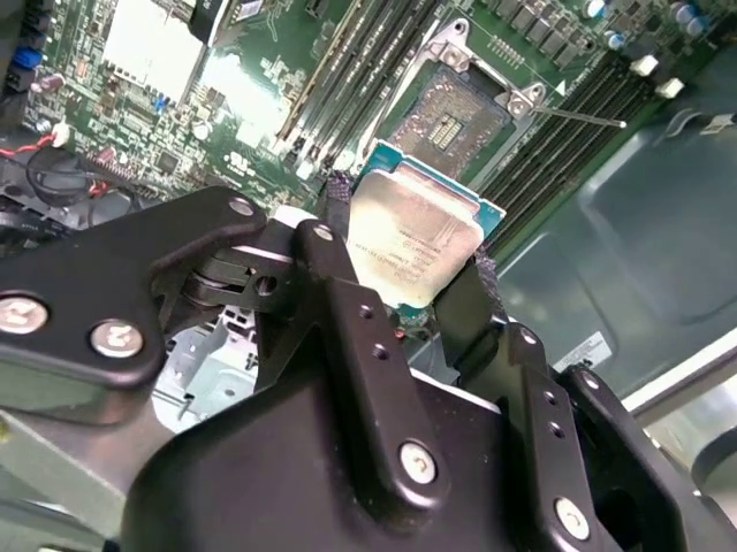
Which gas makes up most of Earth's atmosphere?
Nitrogen
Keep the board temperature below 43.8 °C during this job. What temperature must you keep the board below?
43.8 °C
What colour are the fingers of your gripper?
Your gripper's fingers are black.
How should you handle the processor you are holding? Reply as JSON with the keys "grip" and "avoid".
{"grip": "hold it gently by its edges", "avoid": "touching the contacts on its underside or dropping it on the socket"}
If you measured from the camera, how much farther would the point at 625,237 be than the point at 336,309 (mm)? Just the number.
152
How much distance separates the camera from the spot at 582,116 (mm)? Just the number.
256
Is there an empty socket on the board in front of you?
Yes, there is.
